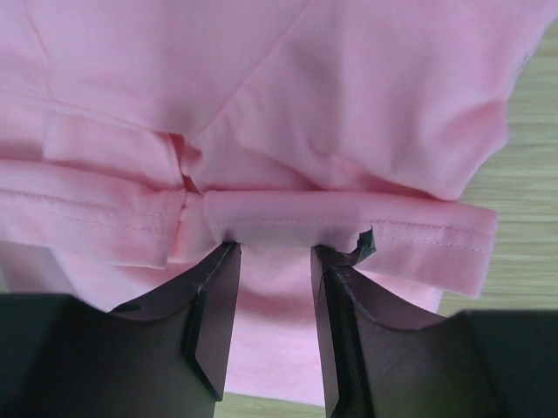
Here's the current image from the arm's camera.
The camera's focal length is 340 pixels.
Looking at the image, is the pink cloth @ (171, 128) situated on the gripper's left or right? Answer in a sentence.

To bring the tool in line with the pink cloth @ (171, 128), nudge it left.

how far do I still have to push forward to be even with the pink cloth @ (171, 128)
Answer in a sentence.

Projected onto the approach axis, the distance from the fingertips to the pink cloth @ (171, 128) comes to 0.8 inches.

